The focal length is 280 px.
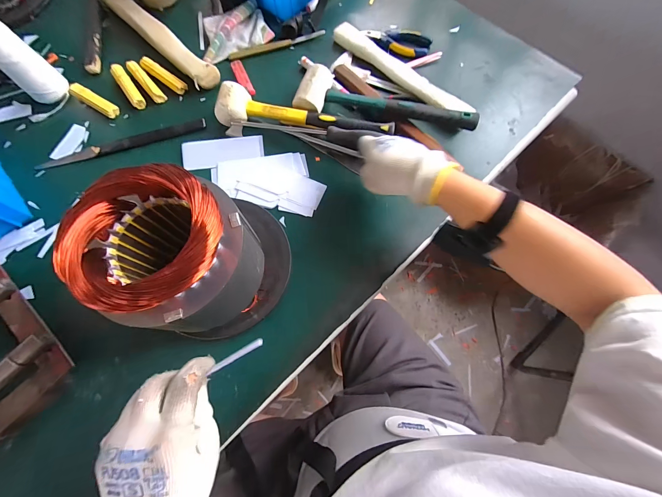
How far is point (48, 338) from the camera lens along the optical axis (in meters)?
0.333

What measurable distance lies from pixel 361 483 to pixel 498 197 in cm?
33.0

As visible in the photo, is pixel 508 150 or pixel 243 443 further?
pixel 243 443

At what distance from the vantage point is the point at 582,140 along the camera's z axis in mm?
828

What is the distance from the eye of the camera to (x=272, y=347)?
38.2 centimetres

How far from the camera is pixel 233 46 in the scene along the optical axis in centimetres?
52.7

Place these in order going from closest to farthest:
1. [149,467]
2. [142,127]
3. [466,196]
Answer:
1. [149,467]
2. [466,196]
3. [142,127]

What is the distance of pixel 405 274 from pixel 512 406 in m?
0.604

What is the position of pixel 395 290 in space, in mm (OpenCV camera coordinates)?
(263, 174, 1152)

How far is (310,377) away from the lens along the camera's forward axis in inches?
41.12

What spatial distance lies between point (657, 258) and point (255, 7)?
1.268 meters

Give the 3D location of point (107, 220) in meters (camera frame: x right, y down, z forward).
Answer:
(-0.208, -0.026, 0.261)

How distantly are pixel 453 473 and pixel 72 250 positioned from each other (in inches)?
14.00

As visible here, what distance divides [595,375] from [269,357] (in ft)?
1.107

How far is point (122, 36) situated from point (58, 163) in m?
0.300

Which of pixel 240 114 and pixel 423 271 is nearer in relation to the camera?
pixel 240 114

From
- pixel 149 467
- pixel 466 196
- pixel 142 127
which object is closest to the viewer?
pixel 149 467

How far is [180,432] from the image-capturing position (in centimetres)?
20.5

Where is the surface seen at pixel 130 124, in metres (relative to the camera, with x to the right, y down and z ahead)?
(-0.349, -0.215, 0.488)

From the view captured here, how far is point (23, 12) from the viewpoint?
1.832ft

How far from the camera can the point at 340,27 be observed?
52.4 cm

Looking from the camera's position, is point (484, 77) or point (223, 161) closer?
point (223, 161)

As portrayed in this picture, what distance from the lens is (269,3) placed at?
536 mm
